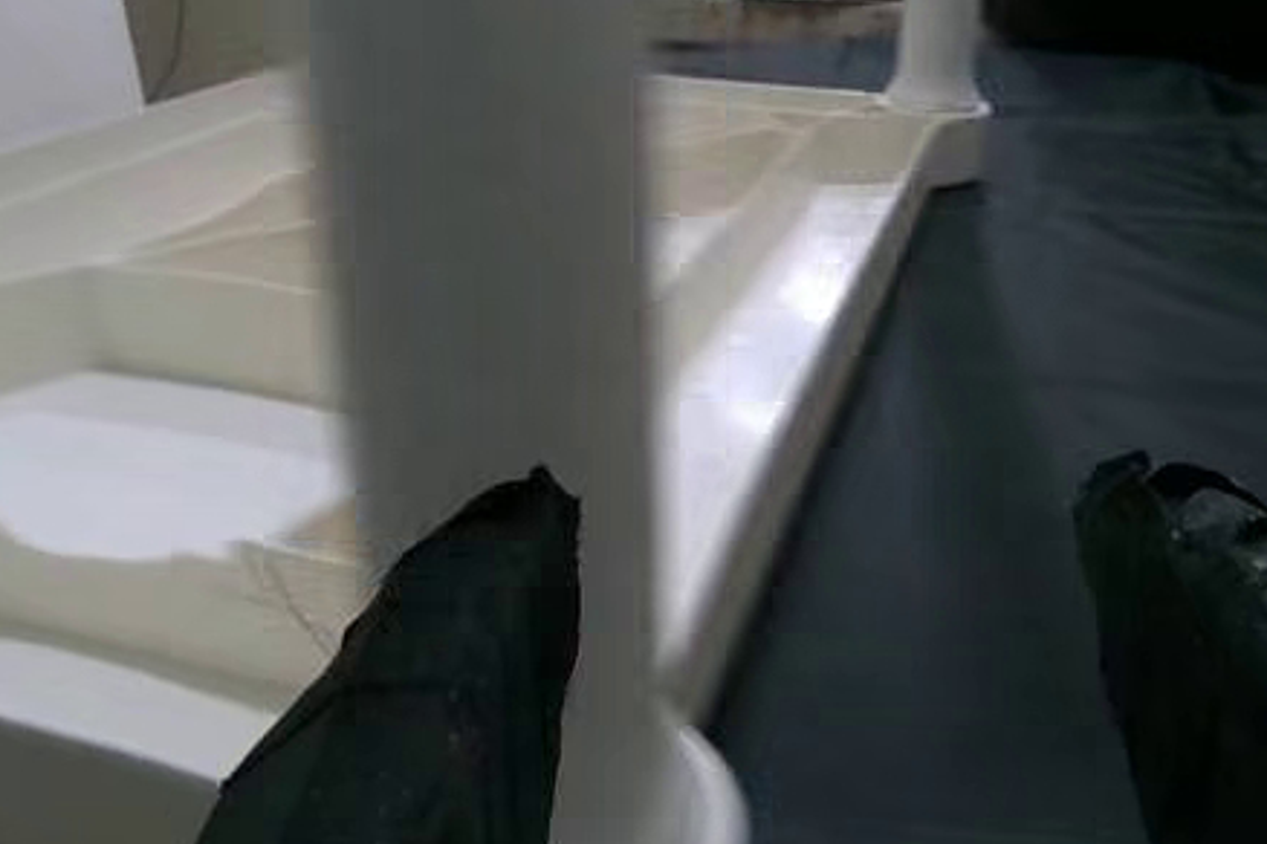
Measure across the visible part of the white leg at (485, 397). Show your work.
Actual size ≈ 3.0 cm
Endpoints: (350, 411), (647, 382)
Size in pixels = √((647 − 350)² + (411 − 382)²) = 298 px
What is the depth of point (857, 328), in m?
0.386
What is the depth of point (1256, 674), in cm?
7.1
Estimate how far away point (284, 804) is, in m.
0.064
